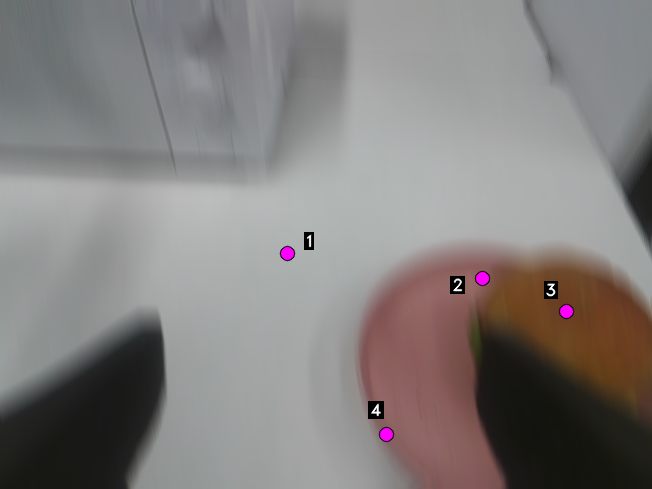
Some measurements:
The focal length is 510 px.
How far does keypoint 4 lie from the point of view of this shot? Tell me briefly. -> Its depth is about 33.9 cm.
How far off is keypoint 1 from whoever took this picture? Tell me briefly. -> The camera is 46.2 cm from keypoint 1.
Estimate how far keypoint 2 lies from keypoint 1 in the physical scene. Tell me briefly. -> Roughly 17.0 cm.
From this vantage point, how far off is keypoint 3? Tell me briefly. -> 29.6 cm from the camera.
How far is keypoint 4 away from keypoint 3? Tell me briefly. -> My estimate is 13.9 cm.
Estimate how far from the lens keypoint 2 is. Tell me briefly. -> Roughly 42.5 cm.
